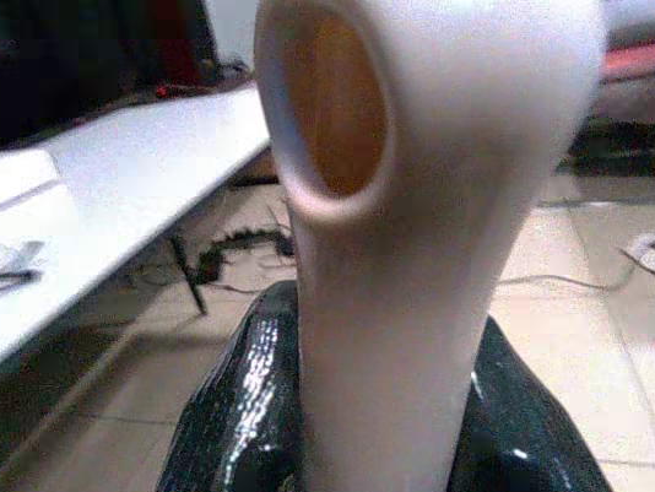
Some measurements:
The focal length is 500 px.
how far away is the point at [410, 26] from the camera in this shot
~5.5 cm.
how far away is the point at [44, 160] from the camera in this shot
~78.4 cm.
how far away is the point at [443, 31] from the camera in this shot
~5.4 cm.
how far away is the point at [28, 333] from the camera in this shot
~38.1 cm.
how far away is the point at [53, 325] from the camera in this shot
~40.3 cm.
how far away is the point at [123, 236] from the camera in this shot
~51.8 cm.
